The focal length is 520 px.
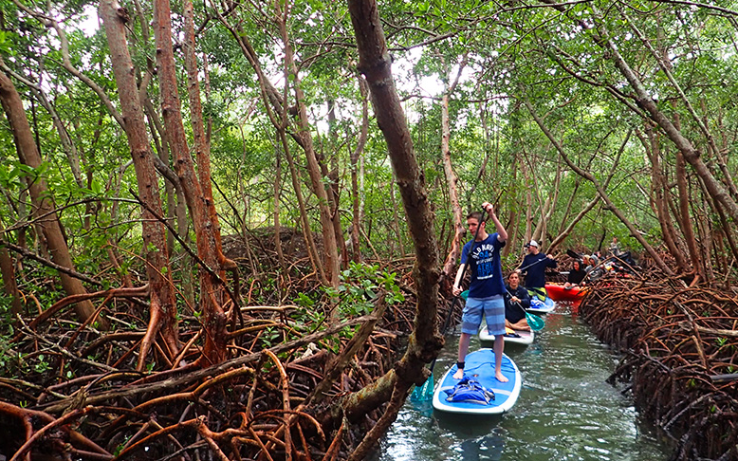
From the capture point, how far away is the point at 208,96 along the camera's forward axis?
672 centimetres

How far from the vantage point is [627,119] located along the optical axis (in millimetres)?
8252

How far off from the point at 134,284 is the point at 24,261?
1.26 meters

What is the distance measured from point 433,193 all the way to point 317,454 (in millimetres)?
10994

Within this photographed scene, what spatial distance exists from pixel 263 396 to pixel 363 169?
29.3ft

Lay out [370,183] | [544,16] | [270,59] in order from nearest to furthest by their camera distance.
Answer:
[544,16]
[270,59]
[370,183]

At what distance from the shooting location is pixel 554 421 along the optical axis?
5.75 m

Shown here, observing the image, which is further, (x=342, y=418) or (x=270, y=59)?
(x=270, y=59)

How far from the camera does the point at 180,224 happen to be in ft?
19.1

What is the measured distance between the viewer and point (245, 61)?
806 centimetres

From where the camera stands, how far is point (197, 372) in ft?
10.7

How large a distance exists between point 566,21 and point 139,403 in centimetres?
473

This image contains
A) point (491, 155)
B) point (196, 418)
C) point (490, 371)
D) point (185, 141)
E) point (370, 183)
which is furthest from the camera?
point (491, 155)

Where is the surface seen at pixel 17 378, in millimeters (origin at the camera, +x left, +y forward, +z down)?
(2534, 3729, 1061)

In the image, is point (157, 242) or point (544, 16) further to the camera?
point (544, 16)

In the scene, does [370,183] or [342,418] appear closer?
[342,418]

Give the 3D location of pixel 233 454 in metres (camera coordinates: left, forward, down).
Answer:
(0.72, 2.78, 1.18)

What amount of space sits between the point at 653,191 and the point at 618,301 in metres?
2.24

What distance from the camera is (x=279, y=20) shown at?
17.8 feet

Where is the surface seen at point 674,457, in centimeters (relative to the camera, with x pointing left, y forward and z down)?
(-253, 444, 188)

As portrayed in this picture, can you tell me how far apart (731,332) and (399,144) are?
434 cm

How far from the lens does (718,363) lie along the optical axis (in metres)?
4.79

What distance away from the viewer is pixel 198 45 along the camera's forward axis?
25.2 ft
